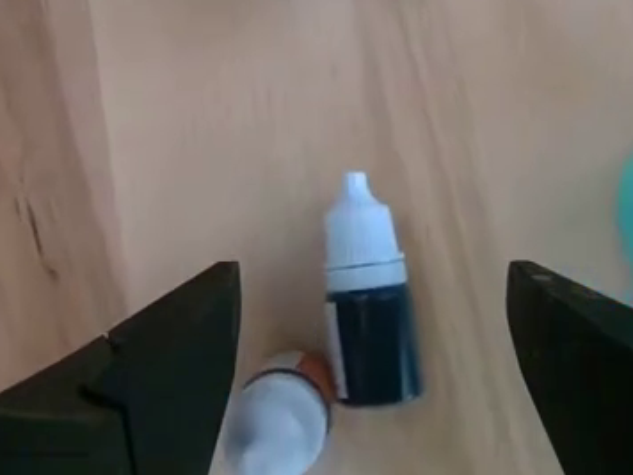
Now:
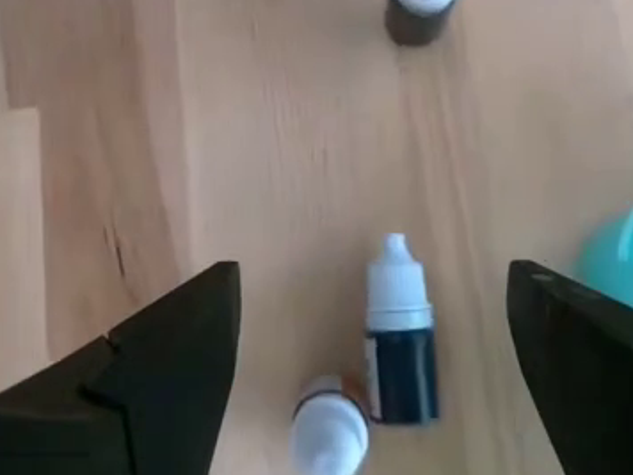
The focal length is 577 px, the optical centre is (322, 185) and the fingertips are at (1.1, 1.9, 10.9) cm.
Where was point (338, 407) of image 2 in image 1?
[283, 389]
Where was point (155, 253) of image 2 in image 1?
[75, 222]
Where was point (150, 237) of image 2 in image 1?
[68, 204]
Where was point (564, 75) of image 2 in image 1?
out of view
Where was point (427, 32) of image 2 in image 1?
out of view
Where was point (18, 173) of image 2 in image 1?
out of view
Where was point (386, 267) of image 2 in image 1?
[346, 215]
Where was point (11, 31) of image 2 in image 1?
out of view
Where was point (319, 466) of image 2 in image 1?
[249, 467]
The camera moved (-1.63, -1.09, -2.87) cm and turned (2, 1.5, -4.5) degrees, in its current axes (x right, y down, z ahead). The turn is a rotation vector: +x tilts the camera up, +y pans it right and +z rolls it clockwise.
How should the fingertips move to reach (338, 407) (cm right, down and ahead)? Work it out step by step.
In image 1: (283, 389)
Lens distortion: small
With the camera's turn undone = (283, 389) rotated by (-2, -1.5, 4.5) degrees = (250, 408)
Disparity in x = 250 - 338 = -88 px
Pixels from centre = 250 - 322 = -72 px
Depth = (focal length * move right - pixels from centre * move ahead) / disparity = (577 * (-1.63) - (-72) * (-2.87)) / (-88) = (-940.51 - 206.64) / (-88) = -1147.15 / (-88) = 13.0 cm
Right of the camera = (x - centre x) * depth / focal length = (338 - 322) * 13.0 / 577 = 0.4 cm
Down from the camera = (y - centre y) * depth / focal length = (407 - 185) * 13.0 / 577 = 5.0 cm
Offset = (right, down, depth) - fingertips = (0.4, 5.0, 13.0) - (1.1, 1.9, 10.9) = (-0.7, 3.1, 2.1) cm
Would closing now pinch that exact spot? no
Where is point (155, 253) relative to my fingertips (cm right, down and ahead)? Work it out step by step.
In image 1: (75, 222)
Lens distortion: small
With the camera's turn undone = (75, 222) rotated by (-2, -1.5, 4.5) degrees = (53, 222)
Disparity in x = 53 - 155 = -102 px
Pixels from centre = 53 - 322 = -269 px
Depth = (focal length * move right - pixels from centre * move ahead) / disparity = (577 * (-1.63) - (-269) * (-2.87)) / (-102) = (-940.51 - 772.03) / (-102) = -1712.54 / (-102) = 16.8 cm
Right of the camera = (x - centre x) * depth / focal length = (155 - 322) * 16.8 / 577 = -4.9 cm
Down from the camera = (y - centre y) * depth / focal length = (253 - 185) * 16.8 / 577 = 2.0 cm
Offset = (right, down, depth) - fingertips = (-4.9, 2.0, 16.8) - (1.1, 1.9, 10.9) = (-6.0, 0.1, 5.9) cm
Would closing now pinch that exact spot? no
